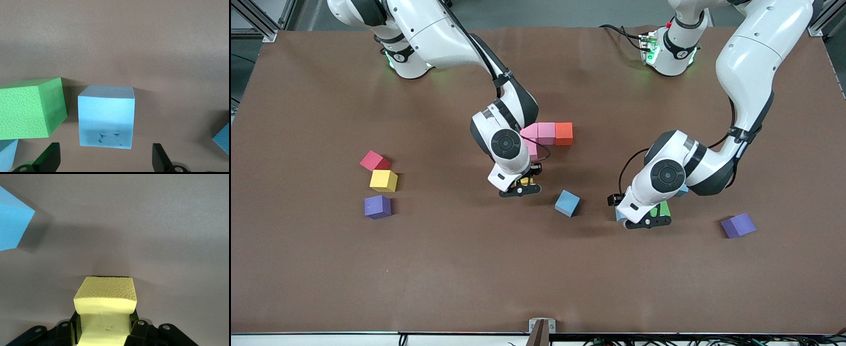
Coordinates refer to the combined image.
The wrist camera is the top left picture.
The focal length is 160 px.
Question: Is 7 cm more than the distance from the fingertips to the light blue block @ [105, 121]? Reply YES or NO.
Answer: YES

